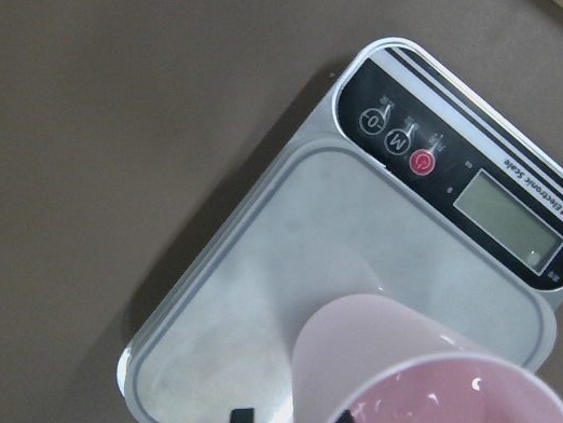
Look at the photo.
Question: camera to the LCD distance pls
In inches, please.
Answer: Approximately 9.0 inches.

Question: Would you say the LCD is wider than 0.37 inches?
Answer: Yep.

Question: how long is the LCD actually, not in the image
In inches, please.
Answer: I'd guess 2.1 inches.

